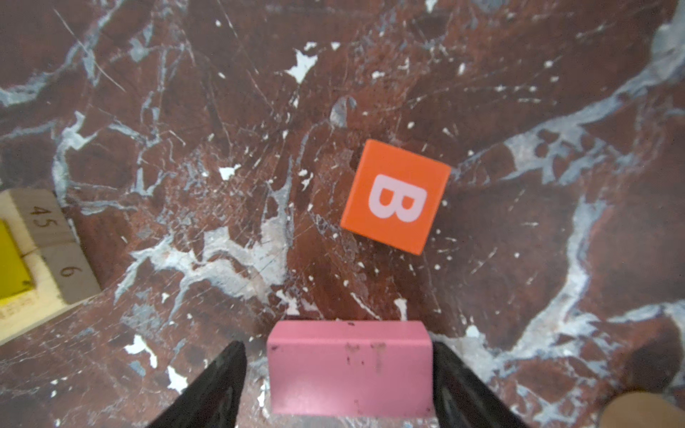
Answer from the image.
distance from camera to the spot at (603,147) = 8.8 centimetres
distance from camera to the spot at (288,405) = 9.0 centimetres
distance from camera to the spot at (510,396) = 9.9 centimetres
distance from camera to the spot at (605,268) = 9.1 centimetres
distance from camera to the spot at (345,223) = 8.4 centimetres
